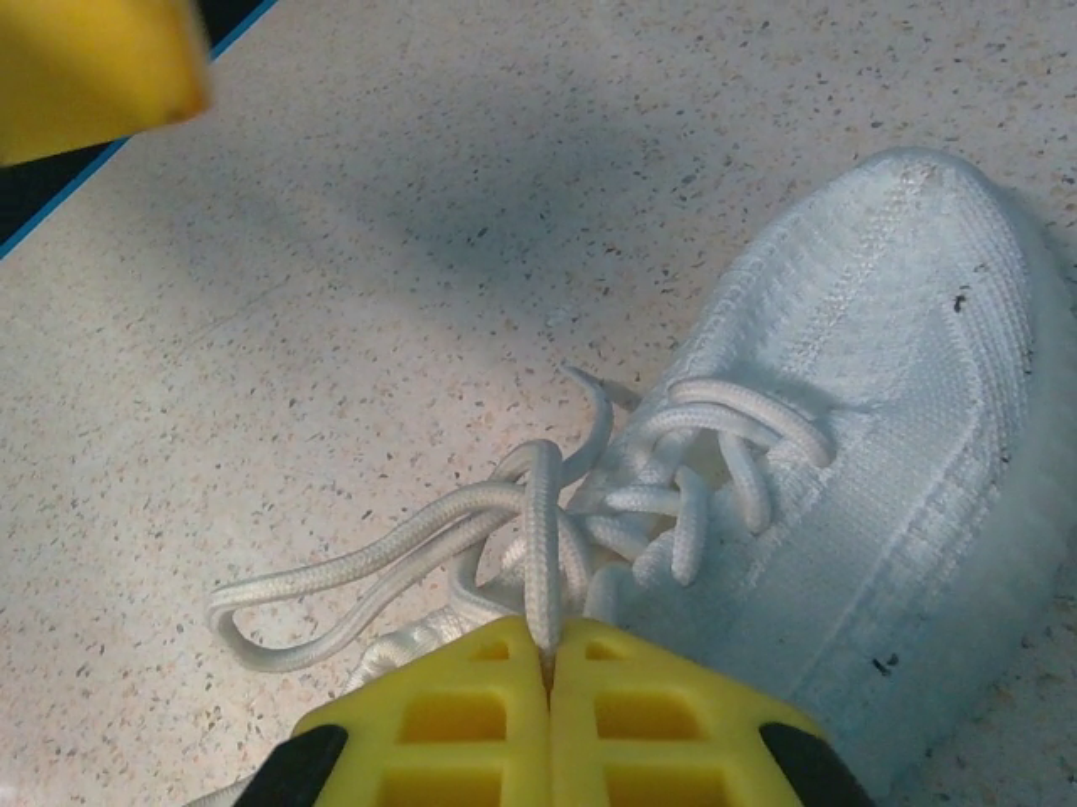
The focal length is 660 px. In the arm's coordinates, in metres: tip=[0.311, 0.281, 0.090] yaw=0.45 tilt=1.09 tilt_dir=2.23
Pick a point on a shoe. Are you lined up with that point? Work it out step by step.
Shoe: at (832, 513)
Going straight down, the gripper lands at: (676, 730)
Gap right in the image: about 0.043 m
Gap up in the image: about 0.030 m
Image right, in the arm's axes = (cos(yaw), sin(yaw)) = (cos(0.45), sin(0.45)) = (0.900, 0.435)
Image up, in the arm's axes = (-sin(yaw), cos(yaw)) = (-0.435, 0.900)
Move = gap right * image right + gap up * image up = 0.043 * (0.900, 0.435) + 0.030 * (-0.435, 0.900) = (0.026, 0.046) m
Goal = tip + move = (0.311, 0.281) + (0.026, 0.046) = (0.337, 0.327) m
Length of the move = sqrt(0.026^2 + 0.046^2) = 0.053 m
Lined up (within 0.02 m)? 0.053 >= 0.02, so no
